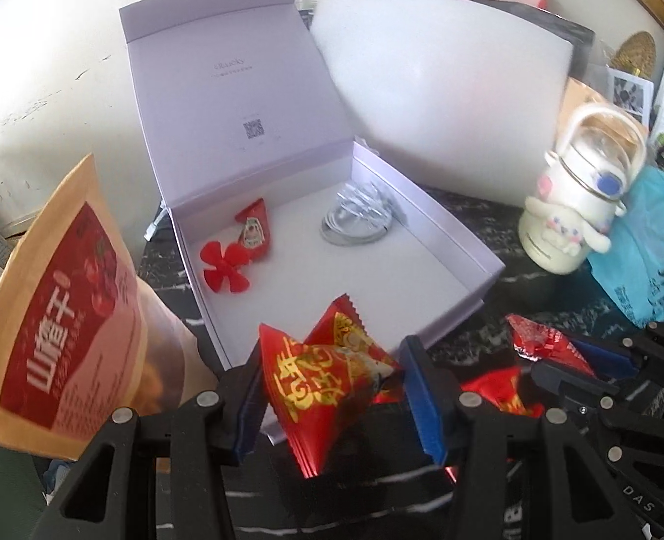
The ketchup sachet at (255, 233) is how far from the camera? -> 30.1cm.
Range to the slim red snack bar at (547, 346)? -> 12.5cm.
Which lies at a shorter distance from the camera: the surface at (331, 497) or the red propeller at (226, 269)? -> The surface at (331, 497).
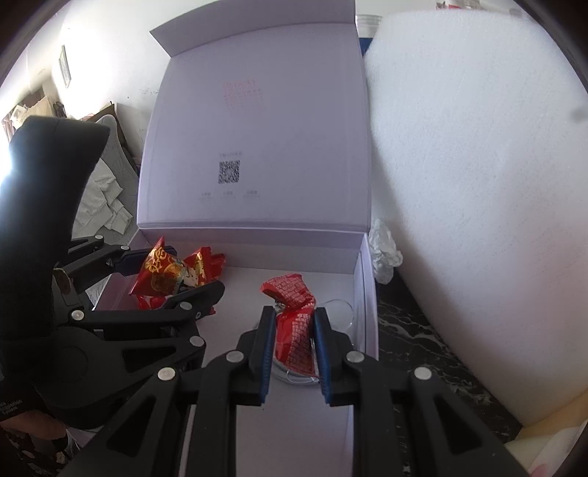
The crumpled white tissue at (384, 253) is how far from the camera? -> 16.9cm.
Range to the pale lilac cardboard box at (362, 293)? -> 15.1cm.
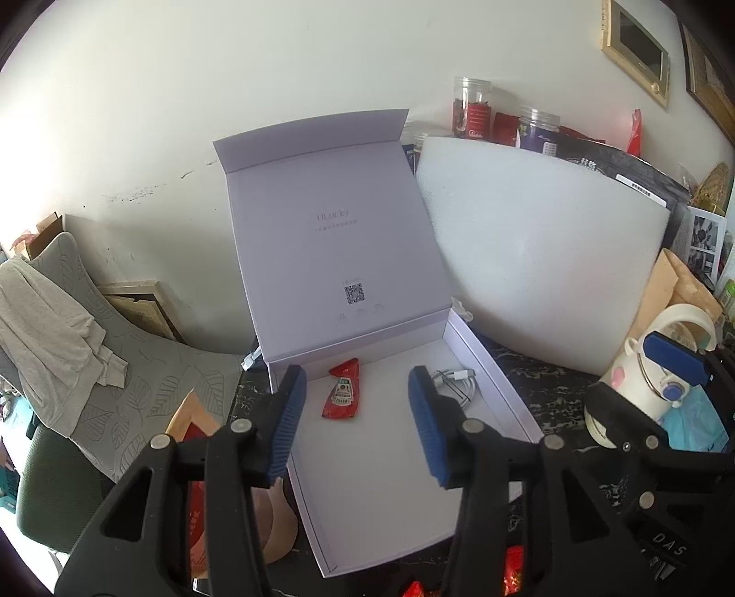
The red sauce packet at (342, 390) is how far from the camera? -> 30.2cm.
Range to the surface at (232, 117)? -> 38.2cm.
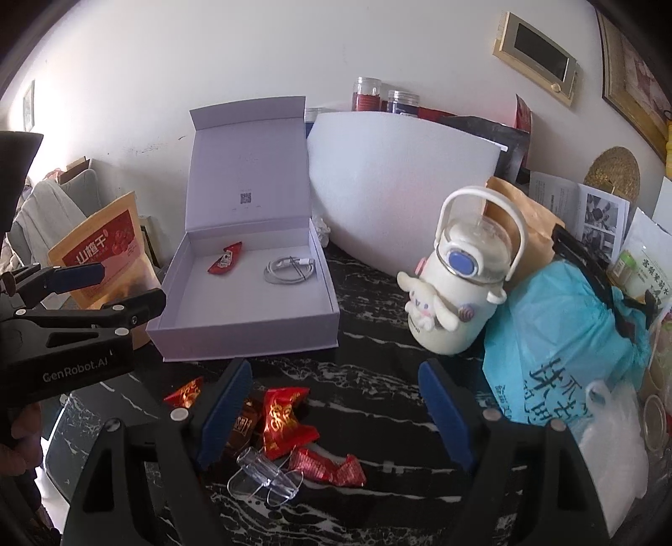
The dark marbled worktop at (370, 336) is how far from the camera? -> 31.9cm.
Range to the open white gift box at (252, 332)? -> 26.1cm.
